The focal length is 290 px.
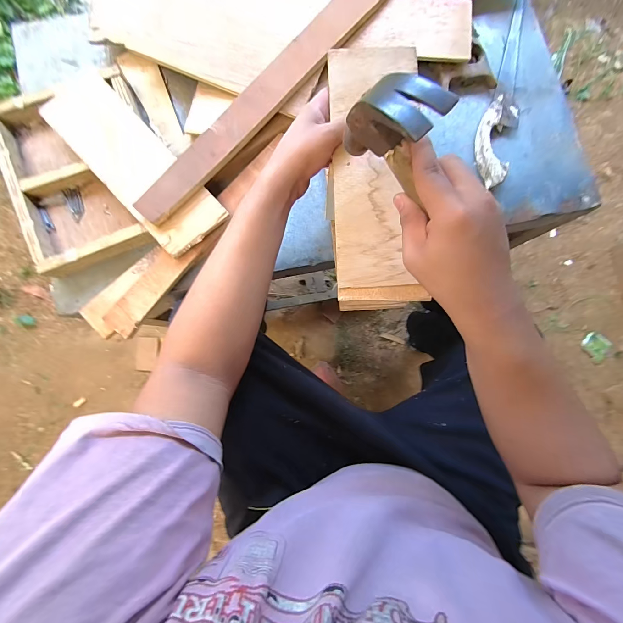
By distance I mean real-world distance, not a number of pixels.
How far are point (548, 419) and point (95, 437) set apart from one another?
15.53 inches

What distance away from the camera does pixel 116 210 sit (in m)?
0.483

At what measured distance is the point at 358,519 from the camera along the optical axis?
29.1cm

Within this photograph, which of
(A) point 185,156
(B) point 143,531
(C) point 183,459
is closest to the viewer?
(B) point 143,531

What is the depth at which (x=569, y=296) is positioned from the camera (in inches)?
41.05

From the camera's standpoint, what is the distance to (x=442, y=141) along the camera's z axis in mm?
508

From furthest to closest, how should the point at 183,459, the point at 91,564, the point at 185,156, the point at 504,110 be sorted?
the point at 504,110 > the point at 185,156 > the point at 183,459 > the point at 91,564

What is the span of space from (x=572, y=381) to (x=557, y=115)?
0.896 metres

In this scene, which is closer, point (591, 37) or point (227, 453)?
point (227, 453)

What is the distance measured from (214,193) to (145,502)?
0.411m

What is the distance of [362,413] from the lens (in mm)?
439

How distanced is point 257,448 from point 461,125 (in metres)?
0.618

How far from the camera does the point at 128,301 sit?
447 millimetres

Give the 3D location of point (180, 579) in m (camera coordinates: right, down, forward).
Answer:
(-0.085, 0.174, 0.191)

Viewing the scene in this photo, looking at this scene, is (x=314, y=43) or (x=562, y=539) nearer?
(x=562, y=539)

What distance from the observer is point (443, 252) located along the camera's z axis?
0.240 metres

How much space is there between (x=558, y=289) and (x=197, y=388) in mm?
1290

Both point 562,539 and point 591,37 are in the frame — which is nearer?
point 562,539

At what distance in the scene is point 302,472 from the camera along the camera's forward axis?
0.412 meters

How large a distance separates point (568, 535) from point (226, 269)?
408 mm

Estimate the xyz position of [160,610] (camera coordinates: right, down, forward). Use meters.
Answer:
(-0.086, 0.171, 0.169)

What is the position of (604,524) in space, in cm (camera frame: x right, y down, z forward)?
(24.0, 17.4, 24.1)

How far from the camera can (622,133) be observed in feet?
3.422
